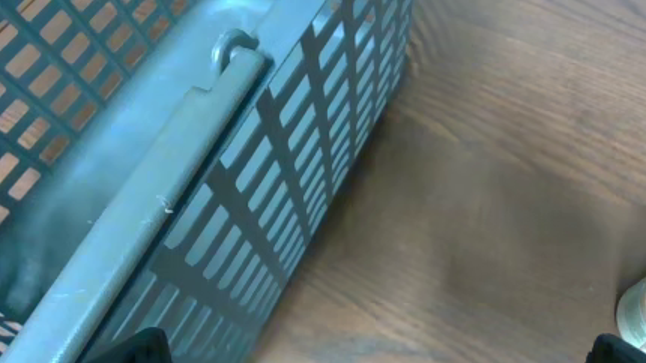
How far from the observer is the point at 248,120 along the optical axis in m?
0.177

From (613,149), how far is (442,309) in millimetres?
216

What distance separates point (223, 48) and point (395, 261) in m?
0.277

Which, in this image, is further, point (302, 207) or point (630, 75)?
point (630, 75)

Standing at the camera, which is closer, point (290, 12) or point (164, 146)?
point (164, 146)

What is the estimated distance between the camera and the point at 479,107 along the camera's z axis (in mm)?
453

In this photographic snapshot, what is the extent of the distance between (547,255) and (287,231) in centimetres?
22.1

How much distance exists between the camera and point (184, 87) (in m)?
0.491

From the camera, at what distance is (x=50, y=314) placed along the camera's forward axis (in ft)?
0.425

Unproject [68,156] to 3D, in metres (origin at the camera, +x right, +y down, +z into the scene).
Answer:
(-0.222, -0.021, 0.455)

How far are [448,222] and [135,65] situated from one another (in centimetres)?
33.1

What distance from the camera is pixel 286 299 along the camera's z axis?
399mm

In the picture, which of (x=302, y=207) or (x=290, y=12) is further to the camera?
(x=302, y=207)

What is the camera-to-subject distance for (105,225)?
0.139m

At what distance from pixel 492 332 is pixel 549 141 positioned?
18.2 centimetres

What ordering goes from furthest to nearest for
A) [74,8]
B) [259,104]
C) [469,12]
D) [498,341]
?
[469,12], [74,8], [498,341], [259,104]

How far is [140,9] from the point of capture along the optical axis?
0.479m

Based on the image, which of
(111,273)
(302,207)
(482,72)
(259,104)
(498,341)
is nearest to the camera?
(111,273)

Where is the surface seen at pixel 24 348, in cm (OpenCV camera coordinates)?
(-7.2, 4.1, 12.6)

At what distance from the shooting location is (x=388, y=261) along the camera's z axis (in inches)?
15.74

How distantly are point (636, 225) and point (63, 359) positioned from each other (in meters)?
0.413

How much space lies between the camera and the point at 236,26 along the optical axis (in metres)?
0.515

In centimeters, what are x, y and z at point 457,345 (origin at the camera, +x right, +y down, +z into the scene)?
(10.4, 12.7, 36.3)
